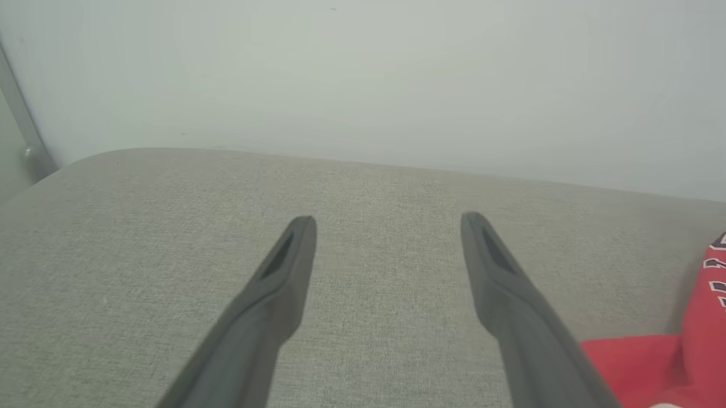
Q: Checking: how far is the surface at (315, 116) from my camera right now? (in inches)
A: 25.3
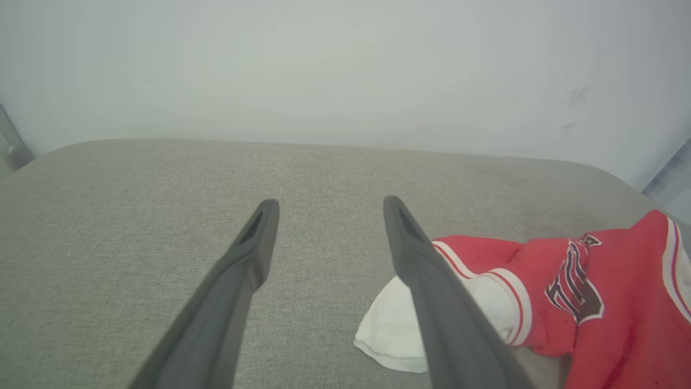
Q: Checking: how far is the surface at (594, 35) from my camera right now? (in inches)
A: 22.7
